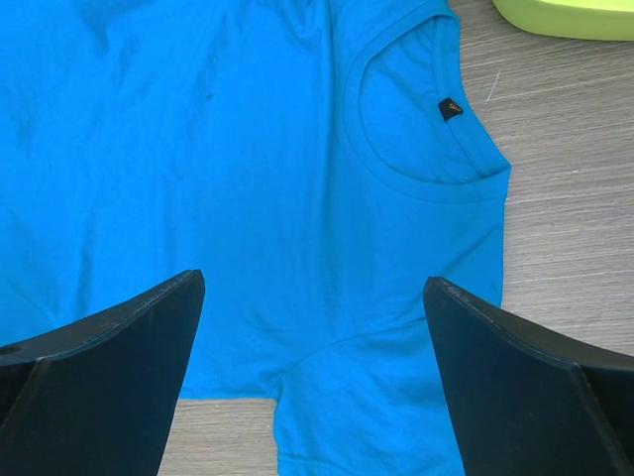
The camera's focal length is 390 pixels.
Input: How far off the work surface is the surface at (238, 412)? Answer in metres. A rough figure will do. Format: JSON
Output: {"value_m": 0.00}
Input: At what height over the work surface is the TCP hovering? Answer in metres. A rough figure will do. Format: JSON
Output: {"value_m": 0.20}
